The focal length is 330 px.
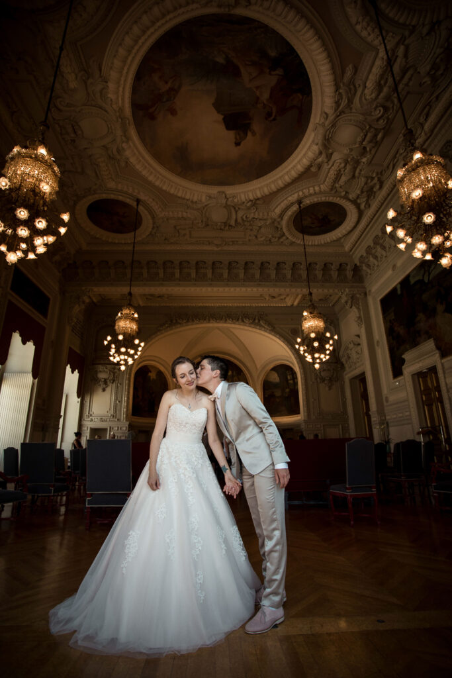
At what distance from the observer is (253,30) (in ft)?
18.0

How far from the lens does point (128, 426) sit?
1159 centimetres

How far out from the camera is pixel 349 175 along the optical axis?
7590 mm

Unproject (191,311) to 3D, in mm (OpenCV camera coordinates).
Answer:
(-1366, -1090, 13227)

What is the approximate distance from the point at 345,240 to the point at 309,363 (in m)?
4.63

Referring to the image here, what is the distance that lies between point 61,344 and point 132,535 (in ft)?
29.2

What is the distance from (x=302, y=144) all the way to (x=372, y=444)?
6.06 meters

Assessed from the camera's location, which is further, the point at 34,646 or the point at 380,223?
the point at 380,223

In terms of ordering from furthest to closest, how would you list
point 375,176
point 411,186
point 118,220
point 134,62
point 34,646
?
point 118,220 → point 375,176 → point 134,62 → point 411,186 → point 34,646

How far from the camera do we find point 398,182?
4340mm

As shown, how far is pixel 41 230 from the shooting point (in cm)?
397

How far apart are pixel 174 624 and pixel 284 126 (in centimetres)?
785

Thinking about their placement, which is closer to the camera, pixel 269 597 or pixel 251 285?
pixel 269 597

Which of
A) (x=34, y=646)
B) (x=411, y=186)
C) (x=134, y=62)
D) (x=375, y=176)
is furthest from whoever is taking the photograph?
(x=375, y=176)

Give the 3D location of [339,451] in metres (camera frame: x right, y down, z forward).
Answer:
(2.05, 2.05, 6.05)

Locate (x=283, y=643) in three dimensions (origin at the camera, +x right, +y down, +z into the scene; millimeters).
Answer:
(275, 1453, 1593)

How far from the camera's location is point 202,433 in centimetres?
222

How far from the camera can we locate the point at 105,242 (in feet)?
31.9

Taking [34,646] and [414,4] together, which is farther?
[414,4]

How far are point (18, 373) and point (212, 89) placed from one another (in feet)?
26.5

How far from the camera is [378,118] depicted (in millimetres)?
6289

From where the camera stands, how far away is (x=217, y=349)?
15922mm

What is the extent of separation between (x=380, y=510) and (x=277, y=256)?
24.0ft
